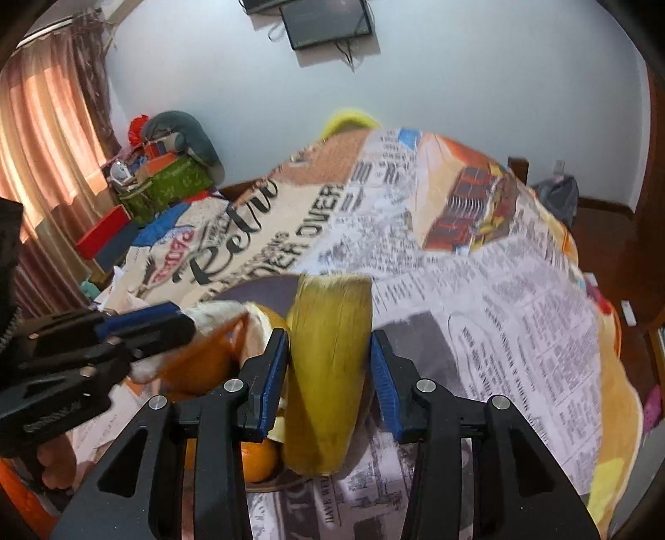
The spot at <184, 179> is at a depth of 1.34 m.
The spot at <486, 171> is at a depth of 0.36 m.
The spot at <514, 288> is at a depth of 0.19 m.
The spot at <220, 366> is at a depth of 0.17 m.
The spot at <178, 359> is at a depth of 0.13 m.
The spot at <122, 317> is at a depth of 0.12 m.
